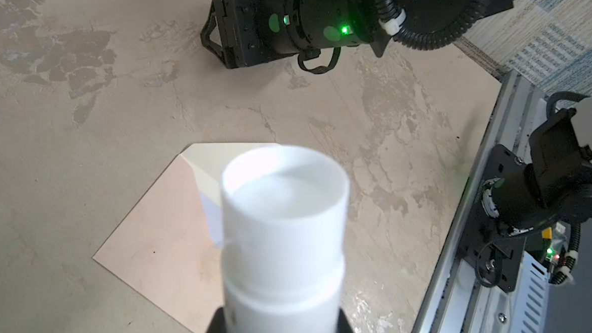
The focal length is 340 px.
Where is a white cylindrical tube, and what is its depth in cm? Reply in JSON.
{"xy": [271, 252], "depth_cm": 5.6}
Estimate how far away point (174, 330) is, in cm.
26.9
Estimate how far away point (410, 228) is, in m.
0.386
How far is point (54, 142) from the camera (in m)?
0.309
